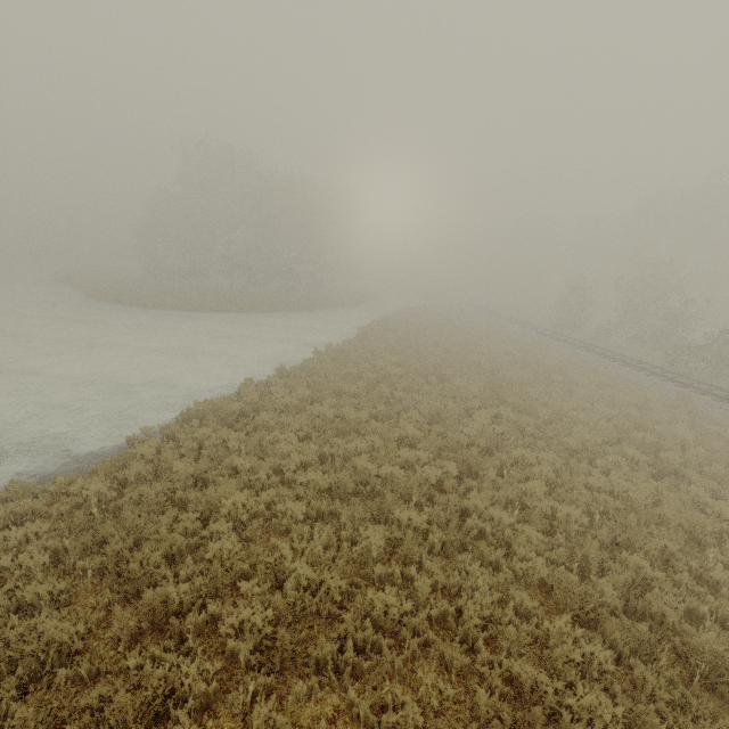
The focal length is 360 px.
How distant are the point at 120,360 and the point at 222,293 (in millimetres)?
25037

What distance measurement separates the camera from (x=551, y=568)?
6.46 meters

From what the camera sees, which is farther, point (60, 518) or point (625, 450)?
point (625, 450)

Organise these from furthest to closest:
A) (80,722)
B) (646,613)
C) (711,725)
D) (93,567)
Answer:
(646,613) > (93,567) > (711,725) > (80,722)

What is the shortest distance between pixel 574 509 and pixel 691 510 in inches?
100

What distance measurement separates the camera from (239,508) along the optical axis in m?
6.77

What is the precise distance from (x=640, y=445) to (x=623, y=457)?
2.74 feet

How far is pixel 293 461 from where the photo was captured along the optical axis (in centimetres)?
904

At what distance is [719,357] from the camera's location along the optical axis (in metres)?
21.2

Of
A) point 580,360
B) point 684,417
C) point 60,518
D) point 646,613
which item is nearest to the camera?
point 646,613

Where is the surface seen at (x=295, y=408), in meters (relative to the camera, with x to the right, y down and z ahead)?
(-2.25, 1.43, 11.90)

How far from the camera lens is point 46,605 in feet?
15.8

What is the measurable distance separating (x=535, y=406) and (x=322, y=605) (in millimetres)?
11602

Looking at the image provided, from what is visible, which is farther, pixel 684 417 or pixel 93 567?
pixel 684 417

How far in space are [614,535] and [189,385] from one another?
14489 millimetres

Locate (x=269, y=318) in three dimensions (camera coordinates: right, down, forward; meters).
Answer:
(-8.26, -4.01, 31.67)

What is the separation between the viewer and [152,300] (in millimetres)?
31547

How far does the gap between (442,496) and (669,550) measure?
4373 mm

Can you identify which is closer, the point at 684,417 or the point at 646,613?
the point at 646,613

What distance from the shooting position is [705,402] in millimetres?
16359
